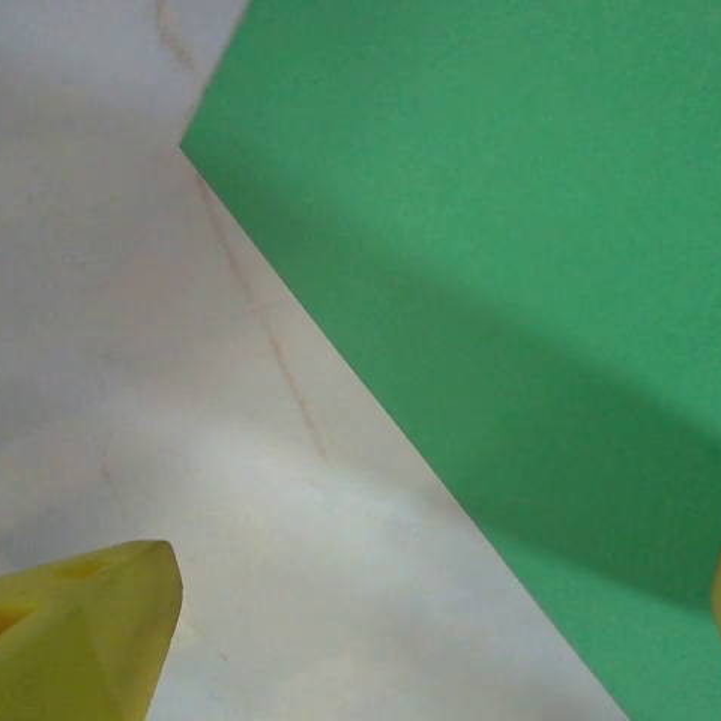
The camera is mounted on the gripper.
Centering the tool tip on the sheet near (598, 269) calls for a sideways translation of 2.0 centimeters right.
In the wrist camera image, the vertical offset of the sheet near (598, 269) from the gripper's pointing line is 4.7 centimeters up.
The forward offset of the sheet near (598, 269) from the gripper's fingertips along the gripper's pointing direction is 1.0 centimeters.
